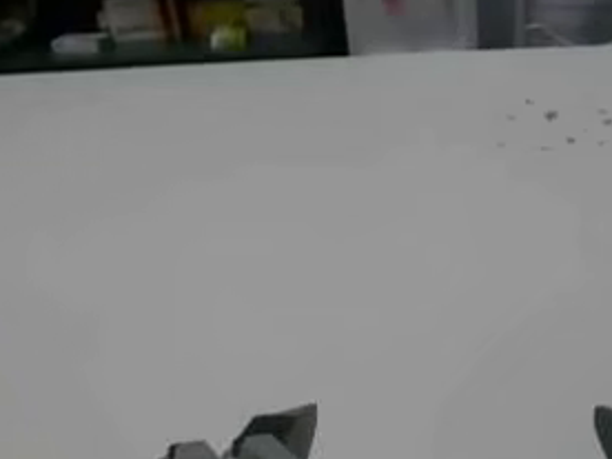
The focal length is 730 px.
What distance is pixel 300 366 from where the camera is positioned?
0.330m

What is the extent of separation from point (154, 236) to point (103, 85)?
296mm

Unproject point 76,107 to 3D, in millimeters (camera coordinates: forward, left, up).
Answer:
(663, 192, 104)

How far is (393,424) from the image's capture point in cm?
29.1

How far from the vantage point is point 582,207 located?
0.404 meters

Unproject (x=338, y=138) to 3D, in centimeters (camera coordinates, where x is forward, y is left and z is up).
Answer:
(53.1, -2.5, 6.6)

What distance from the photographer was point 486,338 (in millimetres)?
324

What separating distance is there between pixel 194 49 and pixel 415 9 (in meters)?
0.585

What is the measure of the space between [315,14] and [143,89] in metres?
1.274

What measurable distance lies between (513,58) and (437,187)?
0.766 ft

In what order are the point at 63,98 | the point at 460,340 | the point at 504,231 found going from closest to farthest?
the point at 460,340
the point at 504,231
the point at 63,98

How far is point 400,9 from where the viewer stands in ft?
5.359

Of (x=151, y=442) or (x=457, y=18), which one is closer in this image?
(x=151, y=442)

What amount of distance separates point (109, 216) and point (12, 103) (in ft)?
0.899

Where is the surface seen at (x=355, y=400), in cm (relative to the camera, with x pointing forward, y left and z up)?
(30.6, -2.2, -7.2)

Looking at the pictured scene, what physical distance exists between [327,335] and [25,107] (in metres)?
0.445

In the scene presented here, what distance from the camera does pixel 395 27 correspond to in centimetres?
165.7

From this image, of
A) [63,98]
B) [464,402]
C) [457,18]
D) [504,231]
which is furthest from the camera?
[457,18]

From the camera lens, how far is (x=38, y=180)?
1.780 feet

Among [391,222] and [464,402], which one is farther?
[391,222]

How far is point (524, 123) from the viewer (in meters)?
0.508

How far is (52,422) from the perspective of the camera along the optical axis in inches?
12.93
